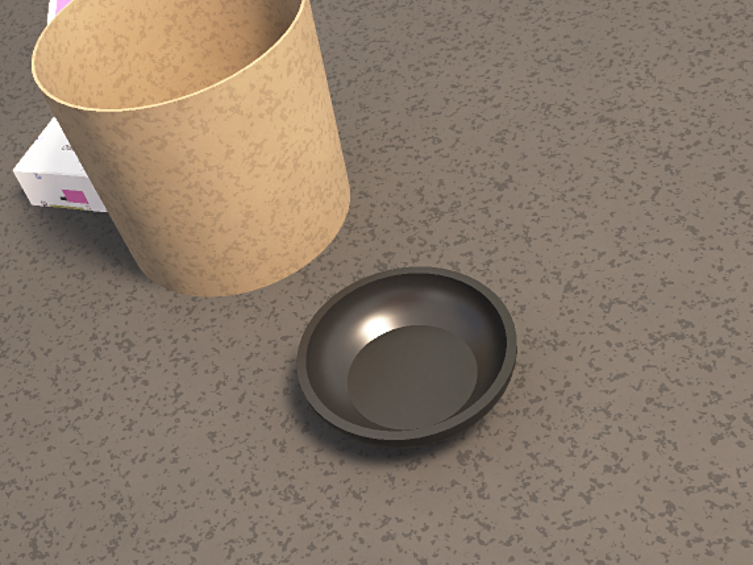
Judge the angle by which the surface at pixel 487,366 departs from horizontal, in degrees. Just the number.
35
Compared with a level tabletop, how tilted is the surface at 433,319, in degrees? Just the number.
31
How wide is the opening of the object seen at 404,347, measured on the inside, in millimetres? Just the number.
76
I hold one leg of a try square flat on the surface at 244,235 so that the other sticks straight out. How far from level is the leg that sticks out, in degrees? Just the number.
2
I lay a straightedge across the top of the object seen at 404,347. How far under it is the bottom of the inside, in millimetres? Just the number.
17
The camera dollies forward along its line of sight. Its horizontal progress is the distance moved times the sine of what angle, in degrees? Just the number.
44
